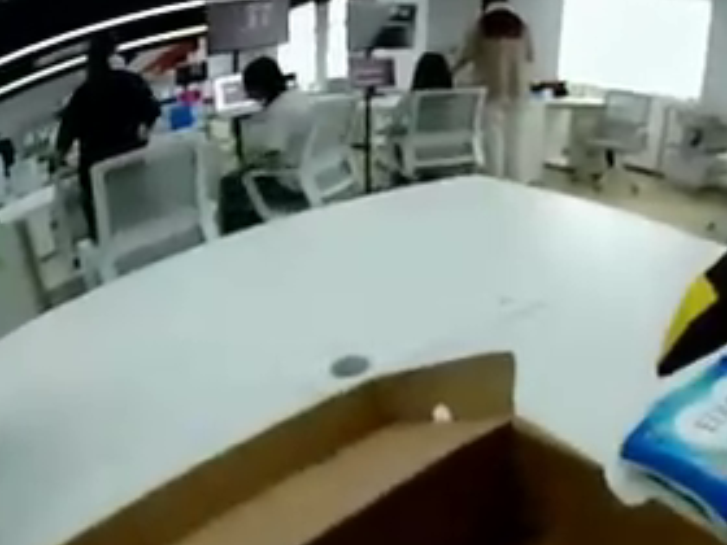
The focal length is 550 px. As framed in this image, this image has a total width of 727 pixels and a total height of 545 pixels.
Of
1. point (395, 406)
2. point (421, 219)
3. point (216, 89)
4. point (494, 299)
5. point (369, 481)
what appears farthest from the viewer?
point (216, 89)

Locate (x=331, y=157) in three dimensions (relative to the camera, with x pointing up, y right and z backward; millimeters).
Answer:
(587, -187, -2758)

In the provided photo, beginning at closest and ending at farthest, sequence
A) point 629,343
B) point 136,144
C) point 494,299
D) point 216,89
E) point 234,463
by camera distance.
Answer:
point 234,463, point 629,343, point 494,299, point 136,144, point 216,89

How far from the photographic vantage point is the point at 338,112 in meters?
2.685

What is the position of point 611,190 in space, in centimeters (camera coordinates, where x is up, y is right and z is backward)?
(75.3, 194.2, -417.4)

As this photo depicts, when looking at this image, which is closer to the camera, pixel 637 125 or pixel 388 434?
pixel 388 434

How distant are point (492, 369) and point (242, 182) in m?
2.669

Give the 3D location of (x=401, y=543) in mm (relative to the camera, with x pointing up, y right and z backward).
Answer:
(-134, 15, -252)

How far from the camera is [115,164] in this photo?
71.54 inches

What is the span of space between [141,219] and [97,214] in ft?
0.651

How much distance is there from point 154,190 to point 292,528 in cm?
195.9

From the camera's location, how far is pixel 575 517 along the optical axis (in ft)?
0.841

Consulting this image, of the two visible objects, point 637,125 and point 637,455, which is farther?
point 637,125

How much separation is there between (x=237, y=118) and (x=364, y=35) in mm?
1036

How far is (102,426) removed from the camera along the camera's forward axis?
0.506 m

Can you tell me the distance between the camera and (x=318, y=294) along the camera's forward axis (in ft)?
2.335

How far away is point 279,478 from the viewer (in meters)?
0.372

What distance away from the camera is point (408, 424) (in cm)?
38.4

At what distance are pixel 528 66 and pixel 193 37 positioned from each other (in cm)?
492.5

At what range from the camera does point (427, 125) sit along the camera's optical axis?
10.364 feet

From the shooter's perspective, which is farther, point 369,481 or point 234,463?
point 234,463

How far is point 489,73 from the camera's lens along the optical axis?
10.691 ft

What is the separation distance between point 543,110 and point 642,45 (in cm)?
150.7
